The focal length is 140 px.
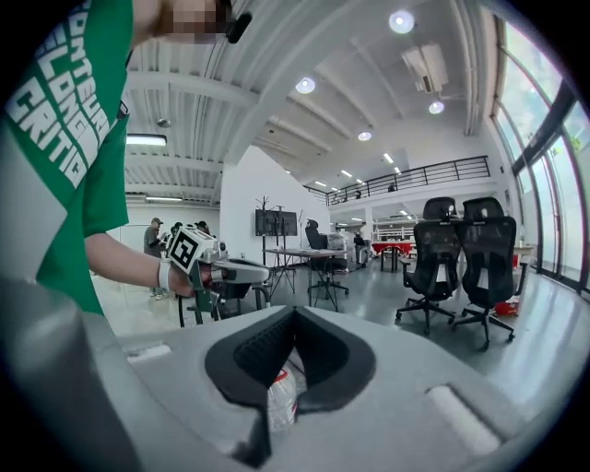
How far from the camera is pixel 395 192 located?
15.205ft

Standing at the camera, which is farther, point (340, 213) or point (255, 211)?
point (340, 213)

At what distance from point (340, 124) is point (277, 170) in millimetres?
3961

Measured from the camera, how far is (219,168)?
2594 millimetres

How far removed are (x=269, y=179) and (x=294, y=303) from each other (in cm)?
332.2

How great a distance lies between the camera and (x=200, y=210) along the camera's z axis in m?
4.47

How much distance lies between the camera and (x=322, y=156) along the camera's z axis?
7025 millimetres

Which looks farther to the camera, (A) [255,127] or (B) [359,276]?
(B) [359,276]

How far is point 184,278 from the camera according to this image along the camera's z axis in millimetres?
217

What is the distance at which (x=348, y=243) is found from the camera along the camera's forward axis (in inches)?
135.56

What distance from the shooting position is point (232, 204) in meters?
2.52

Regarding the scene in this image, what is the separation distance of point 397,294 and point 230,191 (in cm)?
339.0

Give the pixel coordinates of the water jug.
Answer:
(280, 395)

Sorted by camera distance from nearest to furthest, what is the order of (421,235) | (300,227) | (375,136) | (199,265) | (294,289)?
(199,265) < (421,235) < (294,289) < (300,227) < (375,136)

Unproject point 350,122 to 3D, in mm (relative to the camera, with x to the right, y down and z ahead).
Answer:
(2313, -5036, 4697)

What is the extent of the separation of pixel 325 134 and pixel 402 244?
598.4 cm

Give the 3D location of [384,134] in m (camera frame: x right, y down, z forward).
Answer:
(3.857, -4.620, 4.621)

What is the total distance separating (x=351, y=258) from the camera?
3592mm
